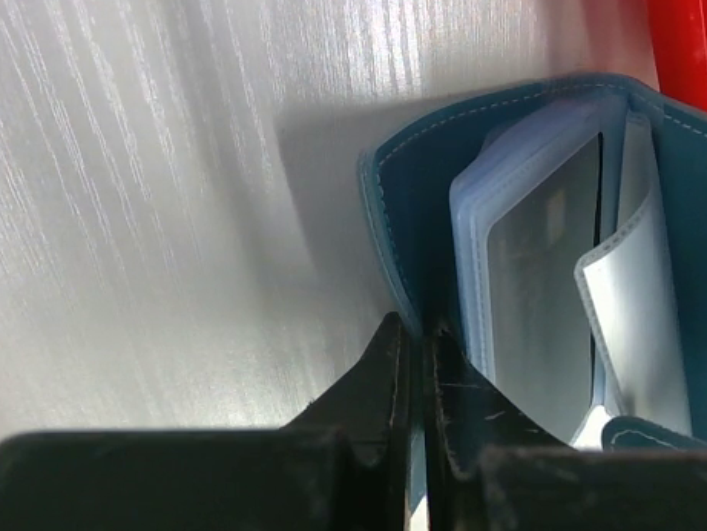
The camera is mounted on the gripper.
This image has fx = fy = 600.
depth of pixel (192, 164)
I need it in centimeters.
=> 11.8 centimeters
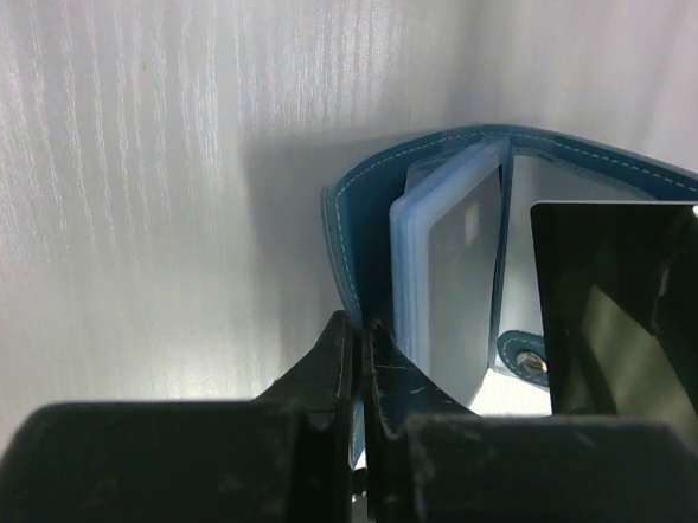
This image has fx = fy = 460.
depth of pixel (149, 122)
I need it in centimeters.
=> 11.4 centimeters
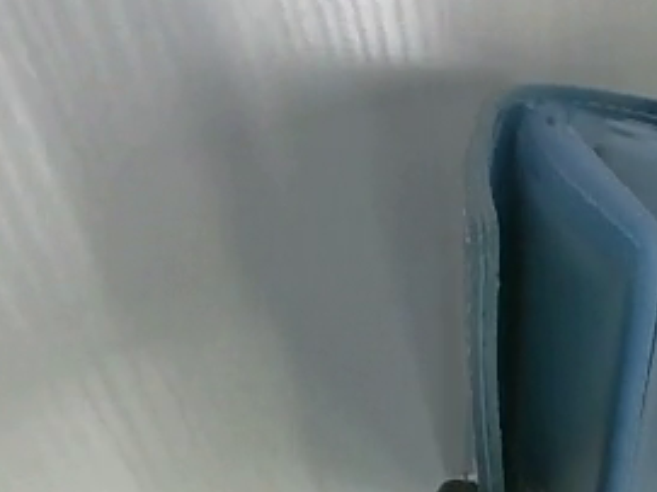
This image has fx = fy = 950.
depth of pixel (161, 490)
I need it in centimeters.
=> 18.8 centimeters
